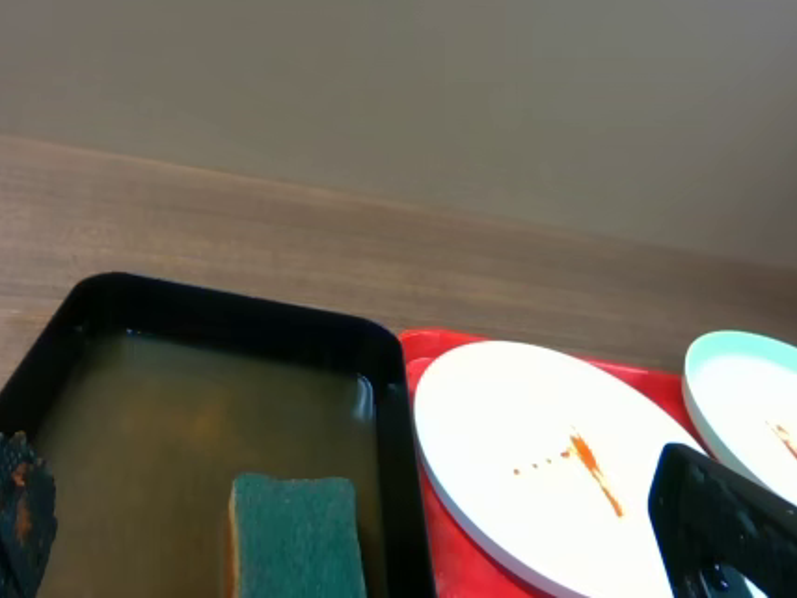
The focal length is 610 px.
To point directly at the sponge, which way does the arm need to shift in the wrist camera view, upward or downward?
down

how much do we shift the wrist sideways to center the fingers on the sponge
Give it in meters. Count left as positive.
0.023

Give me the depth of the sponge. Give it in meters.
0.242

